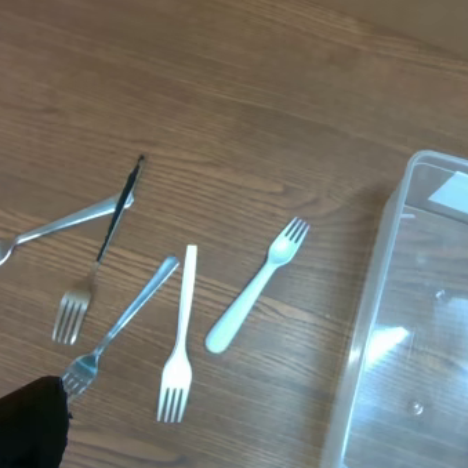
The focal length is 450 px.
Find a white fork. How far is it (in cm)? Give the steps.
Location: (177, 377)
Opposite edges: (170, 421), (194, 246)
Apparent size = √((194 - 170)² + (421 - 246)²) = 177 px
Physical size ≈ 16.8 cm
Distance = focal length · physical size / apparent size = 450 · 16.8 / 177 = 42.7 cm
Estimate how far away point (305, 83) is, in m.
0.532
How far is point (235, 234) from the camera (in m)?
0.468
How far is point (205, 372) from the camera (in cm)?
42.6
